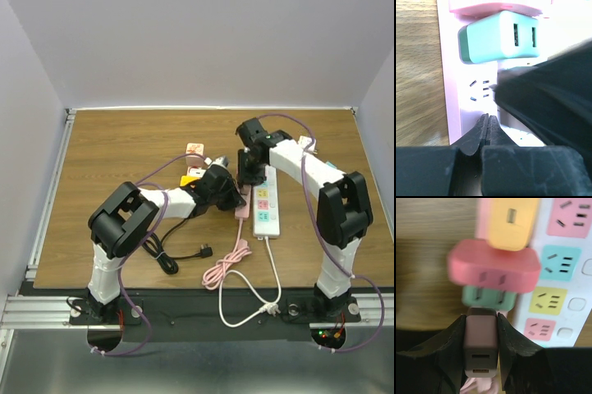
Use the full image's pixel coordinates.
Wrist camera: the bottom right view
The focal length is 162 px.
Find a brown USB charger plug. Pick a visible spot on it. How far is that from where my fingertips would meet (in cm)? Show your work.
Where the fingertips would meet: pixel (482, 317), depth: about 14.9 cm
Brown USB charger plug: pixel (481, 345), depth: about 10.7 cm
Forward = object depth - fingertip depth = 10.7 - 14.9 = -4.2 cm
Right of the fingertips: about 0.1 cm
Down from the fingertips: about 1.3 cm
Straight-line distance = sqrt(forward^2 + right^2 + down^2) = sqrt((-4.2)^2 + 0.1^2 + 1.3^2) = 4.4 cm
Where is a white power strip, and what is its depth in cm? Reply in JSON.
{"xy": [568, 259], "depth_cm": 14.0}
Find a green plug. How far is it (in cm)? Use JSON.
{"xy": [487, 298], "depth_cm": 12.5}
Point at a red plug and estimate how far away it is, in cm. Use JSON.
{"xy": [493, 265], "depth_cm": 10.0}
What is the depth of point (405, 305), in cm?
23.9
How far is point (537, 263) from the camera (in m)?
0.11
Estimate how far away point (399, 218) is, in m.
0.17
